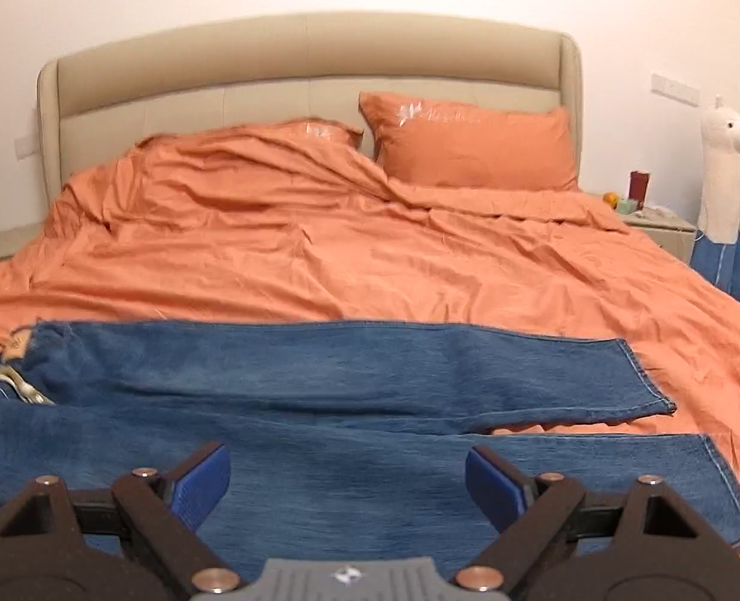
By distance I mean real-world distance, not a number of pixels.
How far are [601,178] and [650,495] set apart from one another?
1869mm

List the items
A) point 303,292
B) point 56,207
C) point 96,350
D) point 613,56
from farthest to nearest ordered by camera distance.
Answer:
point 613,56
point 56,207
point 303,292
point 96,350

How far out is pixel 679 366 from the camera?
19.61 inches

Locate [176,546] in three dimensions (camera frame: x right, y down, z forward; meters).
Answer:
(-0.031, 0.039, 0.060)

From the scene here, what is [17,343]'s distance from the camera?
20.62 inches

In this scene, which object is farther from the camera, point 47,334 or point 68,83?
point 68,83

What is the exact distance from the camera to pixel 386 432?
419mm

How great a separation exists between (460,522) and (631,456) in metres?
0.19

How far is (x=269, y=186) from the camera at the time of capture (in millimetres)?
1073

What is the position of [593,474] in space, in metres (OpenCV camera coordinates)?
(0.198, 0.147, 0.334)

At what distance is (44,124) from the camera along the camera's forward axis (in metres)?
1.21

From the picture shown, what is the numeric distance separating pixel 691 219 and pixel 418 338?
1.93 m

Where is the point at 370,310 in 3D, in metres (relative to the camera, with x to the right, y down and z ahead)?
(0.001, 0.014, 0.645)

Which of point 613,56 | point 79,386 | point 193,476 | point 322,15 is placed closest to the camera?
point 193,476

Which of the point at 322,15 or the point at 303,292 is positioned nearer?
the point at 303,292

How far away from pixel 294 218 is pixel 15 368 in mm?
680

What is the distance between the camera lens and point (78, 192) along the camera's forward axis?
108.5 cm

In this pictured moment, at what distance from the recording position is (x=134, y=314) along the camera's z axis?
2.057ft

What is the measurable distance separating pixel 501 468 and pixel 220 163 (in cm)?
114.9

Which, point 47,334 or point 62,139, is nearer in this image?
point 47,334

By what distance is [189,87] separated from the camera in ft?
4.23

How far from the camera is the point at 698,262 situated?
4.751 feet

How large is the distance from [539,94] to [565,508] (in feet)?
5.46
